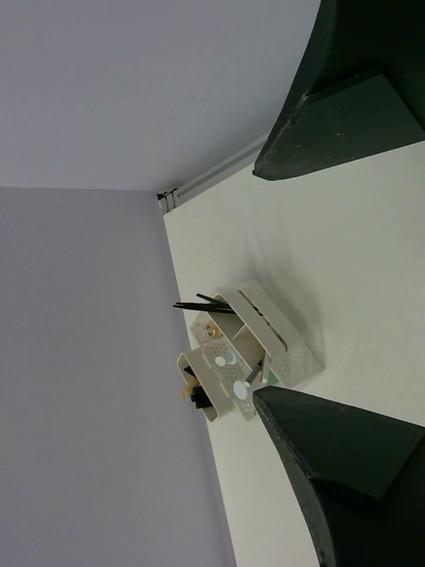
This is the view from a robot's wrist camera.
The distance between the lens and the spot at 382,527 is 2.6in.
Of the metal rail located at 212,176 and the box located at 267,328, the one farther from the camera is the metal rail.
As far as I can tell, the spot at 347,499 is 2.9in from the camera.
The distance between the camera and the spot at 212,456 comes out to 33.8in.
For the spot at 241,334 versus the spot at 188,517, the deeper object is the spot at 188,517.
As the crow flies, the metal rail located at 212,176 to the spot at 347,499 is 27.7in.
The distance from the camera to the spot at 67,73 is 15.7in.
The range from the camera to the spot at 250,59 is 17.1in.
